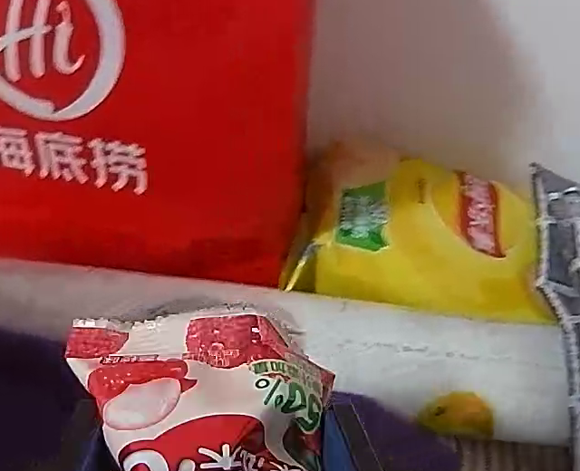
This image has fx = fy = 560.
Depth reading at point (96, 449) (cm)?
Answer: 9.3 cm
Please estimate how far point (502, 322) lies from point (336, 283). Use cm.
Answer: 8.7 cm
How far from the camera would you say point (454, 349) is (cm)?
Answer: 24.6 cm
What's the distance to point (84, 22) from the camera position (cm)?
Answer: 20.2 cm
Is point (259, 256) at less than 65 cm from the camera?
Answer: yes
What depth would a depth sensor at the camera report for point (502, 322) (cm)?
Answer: 26.3 cm
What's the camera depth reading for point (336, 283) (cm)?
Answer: 27.8 cm
